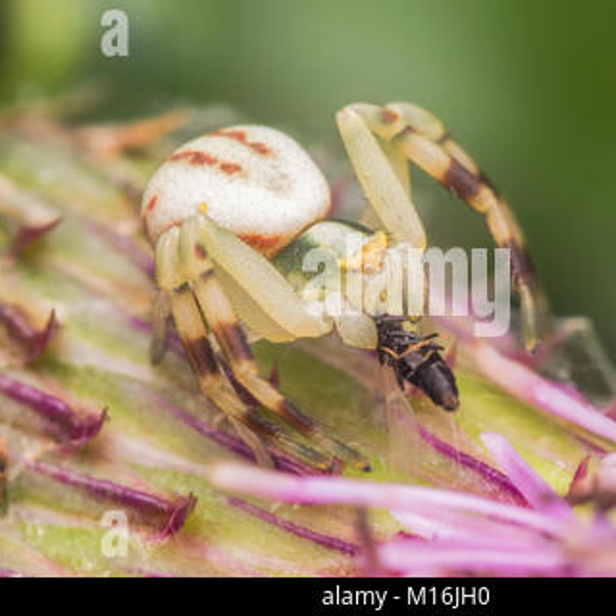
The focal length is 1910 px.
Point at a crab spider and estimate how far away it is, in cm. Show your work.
Pixel: (264, 247)
Edges: (156, 320), (484, 178)
Span in the image = √((484 - 156)² + (320 - 178)²) = 357 px
Physical span ≈ 1.0 cm
Depth = focal length × physical span / span in the image = 1910 × 1.0 / 357 = 5.4 cm
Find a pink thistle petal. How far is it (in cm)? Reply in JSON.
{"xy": [368, 493], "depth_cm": 4.8}
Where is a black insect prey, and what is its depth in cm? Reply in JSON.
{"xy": [416, 360], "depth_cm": 5.2}
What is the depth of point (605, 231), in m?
0.074
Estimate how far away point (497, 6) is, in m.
0.072
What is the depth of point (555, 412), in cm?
5.5
